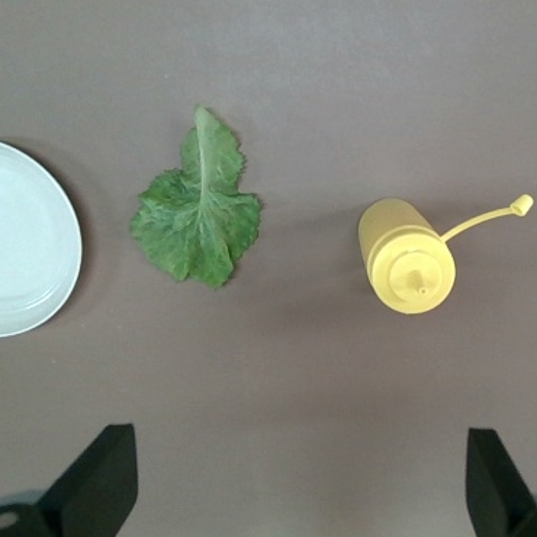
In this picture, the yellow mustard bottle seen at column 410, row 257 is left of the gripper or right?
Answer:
Right.
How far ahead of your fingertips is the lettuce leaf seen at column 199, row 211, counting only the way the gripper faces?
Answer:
About 38.5 cm.
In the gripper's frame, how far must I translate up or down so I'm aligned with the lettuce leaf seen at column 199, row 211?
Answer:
Up by 4.1 cm.
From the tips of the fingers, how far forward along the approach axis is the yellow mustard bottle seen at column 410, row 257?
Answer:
About 24.0 cm.
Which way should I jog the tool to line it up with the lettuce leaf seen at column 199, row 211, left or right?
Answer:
Left.
